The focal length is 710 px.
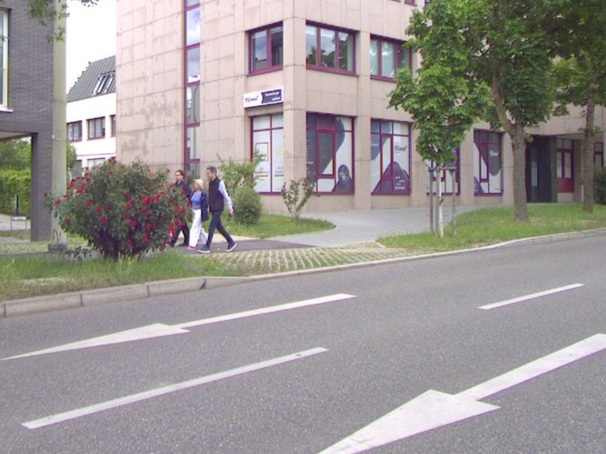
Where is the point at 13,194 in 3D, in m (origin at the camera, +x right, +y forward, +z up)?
(-12.97, 30.44, 1.33)

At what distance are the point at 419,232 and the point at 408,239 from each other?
1.94m

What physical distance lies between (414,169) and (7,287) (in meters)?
25.6

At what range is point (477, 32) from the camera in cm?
2166

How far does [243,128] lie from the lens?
2801 centimetres

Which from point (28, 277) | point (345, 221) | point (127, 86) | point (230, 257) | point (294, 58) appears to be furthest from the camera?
point (127, 86)

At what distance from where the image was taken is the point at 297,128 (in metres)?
26.2

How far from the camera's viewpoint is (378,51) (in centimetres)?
3001

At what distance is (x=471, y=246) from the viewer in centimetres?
1527

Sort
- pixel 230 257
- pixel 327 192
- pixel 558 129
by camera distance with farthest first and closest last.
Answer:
pixel 558 129
pixel 327 192
pixel 230 257

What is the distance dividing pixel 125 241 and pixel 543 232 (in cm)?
1103

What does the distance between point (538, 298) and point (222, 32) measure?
21.8m

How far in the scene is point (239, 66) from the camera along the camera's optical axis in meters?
28.1

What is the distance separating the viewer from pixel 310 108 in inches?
1064

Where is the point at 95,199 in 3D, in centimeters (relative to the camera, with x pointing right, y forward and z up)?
(-313, 1050, 38)

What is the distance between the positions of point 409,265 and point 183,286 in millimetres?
4431

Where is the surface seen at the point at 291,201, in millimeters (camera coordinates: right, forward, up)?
(-401, 22606, 752)

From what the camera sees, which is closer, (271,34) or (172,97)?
(271,34)

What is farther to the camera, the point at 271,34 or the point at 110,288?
the point at 271,34

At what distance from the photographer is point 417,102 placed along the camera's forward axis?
1773cm

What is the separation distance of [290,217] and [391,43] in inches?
433

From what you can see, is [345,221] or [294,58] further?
[294,58]

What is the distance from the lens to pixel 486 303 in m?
8.96
